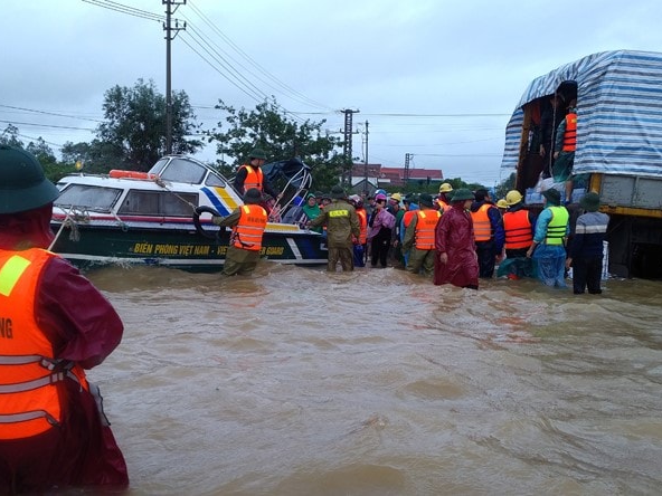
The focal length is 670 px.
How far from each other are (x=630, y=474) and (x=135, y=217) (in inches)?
317

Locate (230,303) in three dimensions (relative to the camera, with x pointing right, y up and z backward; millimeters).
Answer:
(-1205, -666, -7986)

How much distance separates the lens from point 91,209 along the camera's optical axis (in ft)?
31.5

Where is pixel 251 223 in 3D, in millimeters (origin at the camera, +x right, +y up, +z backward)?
(-1122, 337, -9310)

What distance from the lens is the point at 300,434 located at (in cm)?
362

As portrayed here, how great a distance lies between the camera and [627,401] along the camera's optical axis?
14.7 ft

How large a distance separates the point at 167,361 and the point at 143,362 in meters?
0.18

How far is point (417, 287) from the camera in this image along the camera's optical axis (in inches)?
375

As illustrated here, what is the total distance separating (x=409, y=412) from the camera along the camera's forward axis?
3.93 meters

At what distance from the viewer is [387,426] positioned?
144 inches

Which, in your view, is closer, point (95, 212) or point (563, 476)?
point (563, 476)

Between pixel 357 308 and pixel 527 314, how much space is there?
6.41 ft

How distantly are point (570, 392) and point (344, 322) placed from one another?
9.11ft

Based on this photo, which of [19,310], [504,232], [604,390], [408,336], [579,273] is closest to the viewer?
[19,310]

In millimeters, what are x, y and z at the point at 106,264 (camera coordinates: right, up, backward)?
(-3232, -234, -9501)

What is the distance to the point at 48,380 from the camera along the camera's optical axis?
2239 mm

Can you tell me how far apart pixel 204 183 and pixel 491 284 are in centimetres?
488

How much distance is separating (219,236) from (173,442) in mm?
7154

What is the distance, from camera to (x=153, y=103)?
28.6m

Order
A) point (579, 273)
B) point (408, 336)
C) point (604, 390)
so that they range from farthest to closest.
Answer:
point (579, 273) > point (408, 336) > point (604, 390)

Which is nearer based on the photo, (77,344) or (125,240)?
(77,344)

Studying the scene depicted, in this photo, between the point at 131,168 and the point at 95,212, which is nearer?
the point at 95,212

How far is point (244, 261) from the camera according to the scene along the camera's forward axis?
9556mm
